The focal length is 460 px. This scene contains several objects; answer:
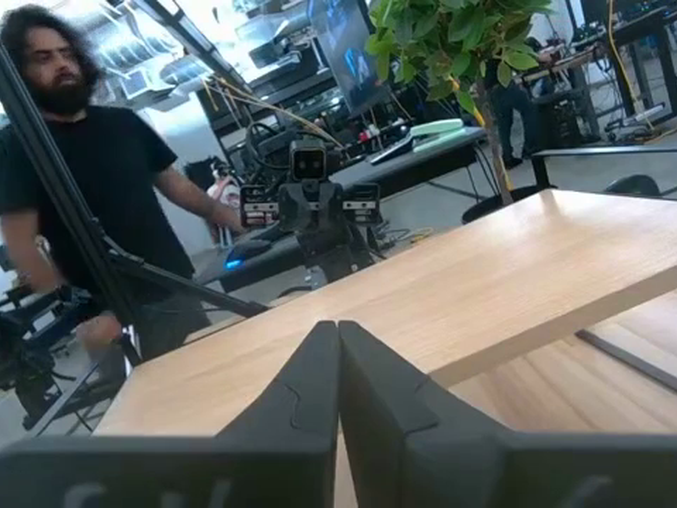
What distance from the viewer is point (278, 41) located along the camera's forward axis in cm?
453.1

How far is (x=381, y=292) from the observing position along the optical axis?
352 mm

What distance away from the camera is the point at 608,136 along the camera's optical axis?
4394 millimetres

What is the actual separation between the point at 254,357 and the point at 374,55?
43.1cm

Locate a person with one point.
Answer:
(75,168)

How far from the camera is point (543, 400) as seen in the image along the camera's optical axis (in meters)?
0.398

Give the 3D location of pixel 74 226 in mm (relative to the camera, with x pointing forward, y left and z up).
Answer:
(694, 423, 44)

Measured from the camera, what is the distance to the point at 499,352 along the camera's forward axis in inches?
8.85

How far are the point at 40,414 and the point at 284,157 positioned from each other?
2.055ft

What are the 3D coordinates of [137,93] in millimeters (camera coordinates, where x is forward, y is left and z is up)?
(4284, 1956, 1557)

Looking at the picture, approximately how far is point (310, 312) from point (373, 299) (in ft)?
0.180

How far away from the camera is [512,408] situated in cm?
40.3

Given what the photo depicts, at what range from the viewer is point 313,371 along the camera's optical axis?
7.6cm

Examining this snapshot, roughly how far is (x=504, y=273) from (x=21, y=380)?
81.7cm

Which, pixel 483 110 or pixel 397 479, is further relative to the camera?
pixel 483 110

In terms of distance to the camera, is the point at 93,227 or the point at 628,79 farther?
the point at 628,79

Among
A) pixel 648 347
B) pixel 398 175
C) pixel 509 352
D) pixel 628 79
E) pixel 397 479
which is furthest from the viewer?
pixel 628 79

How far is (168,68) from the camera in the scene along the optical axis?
14.067 ft
